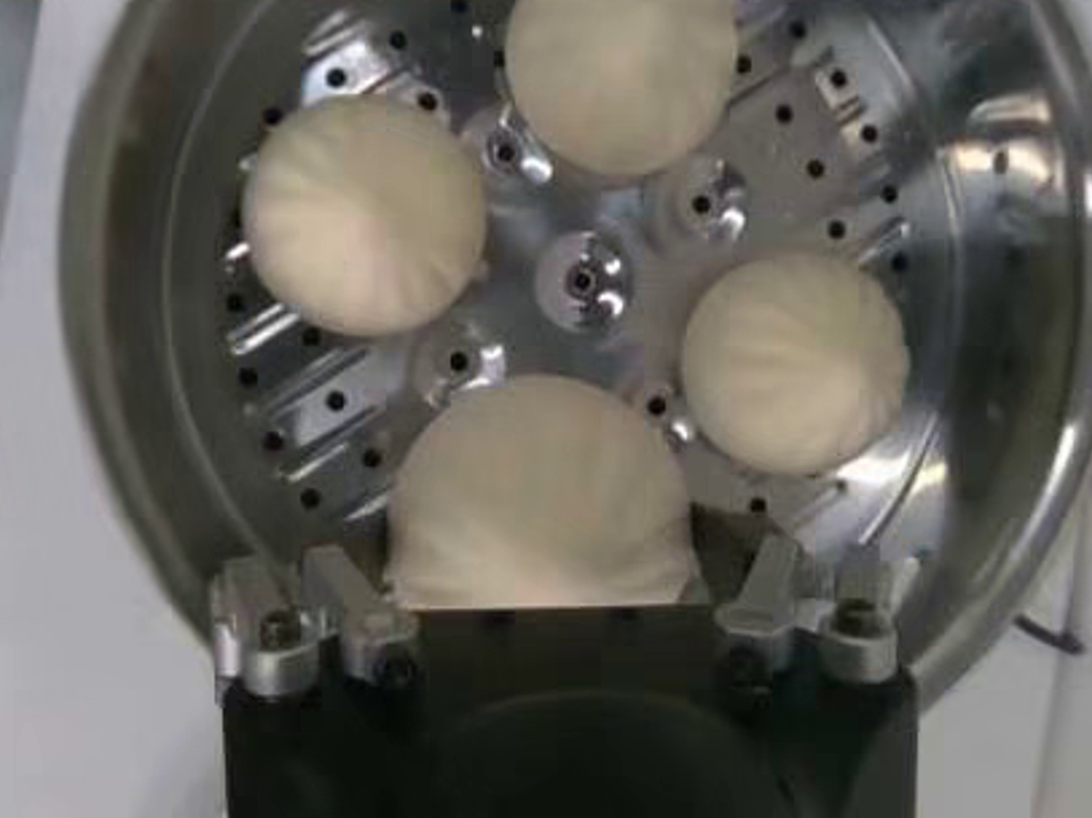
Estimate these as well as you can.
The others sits 26 cm from the camera.
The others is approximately 7 cm in width.
